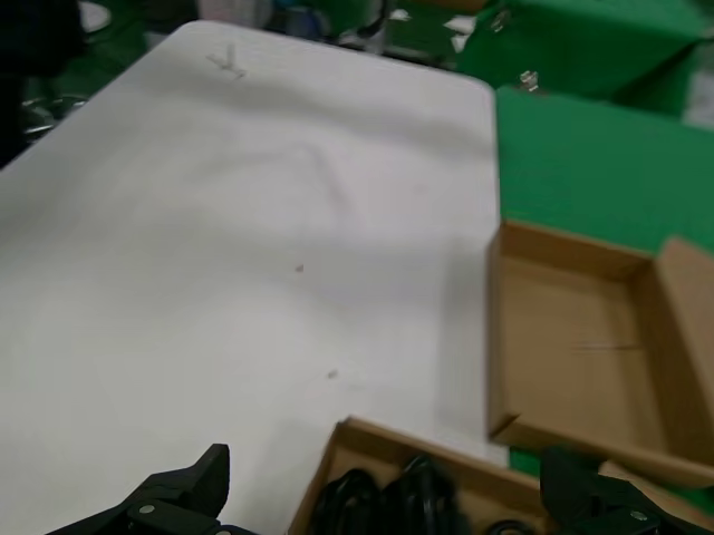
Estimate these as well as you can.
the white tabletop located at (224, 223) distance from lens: 50.3 cm
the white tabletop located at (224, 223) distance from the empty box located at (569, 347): 40.1 cm
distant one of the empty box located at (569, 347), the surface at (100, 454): the empty box located at (569, 347)
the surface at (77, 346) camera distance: 38.2 cm
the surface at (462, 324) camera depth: 45.5 cm
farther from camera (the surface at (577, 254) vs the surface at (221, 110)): the surface at (221, 110)
